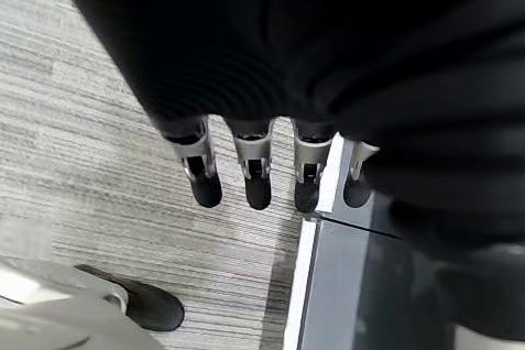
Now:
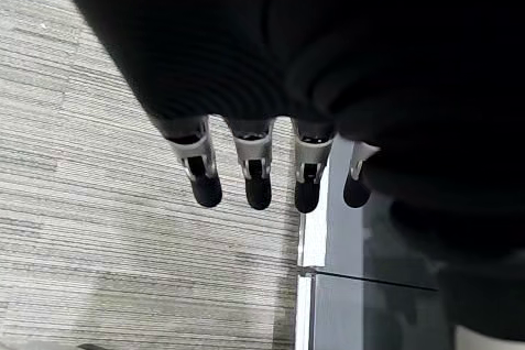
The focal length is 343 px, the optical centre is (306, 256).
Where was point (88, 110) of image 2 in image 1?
hidden
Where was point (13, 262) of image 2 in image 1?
[7, 171]
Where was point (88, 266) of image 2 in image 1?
[85, 185]
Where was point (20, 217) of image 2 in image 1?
[13, 122]
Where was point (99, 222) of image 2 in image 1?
[97, 138]
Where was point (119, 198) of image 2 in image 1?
[118, 113]
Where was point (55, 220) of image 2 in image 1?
[51, 130]
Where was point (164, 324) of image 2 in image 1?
[162, 253]
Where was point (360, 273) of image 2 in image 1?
[366, 223]
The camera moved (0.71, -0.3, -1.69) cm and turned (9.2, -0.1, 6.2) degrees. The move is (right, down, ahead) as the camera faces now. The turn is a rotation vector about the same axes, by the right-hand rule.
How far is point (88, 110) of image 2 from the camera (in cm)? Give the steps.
In image 1: hidden, so can't triangulate
Depth by eye ≈ 64.1 cm
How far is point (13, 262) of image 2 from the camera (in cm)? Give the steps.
In image 1: (7, 171)
Lens distortion: small
Corrected for the turn = (7, 171) rotated by (-9.2, 0.1, -6.2) degrees = (9, 259)
Parallax in x = 9 - 13 = -4 px, too small to triangulate
Depth by eye ≈ 55.7 cm
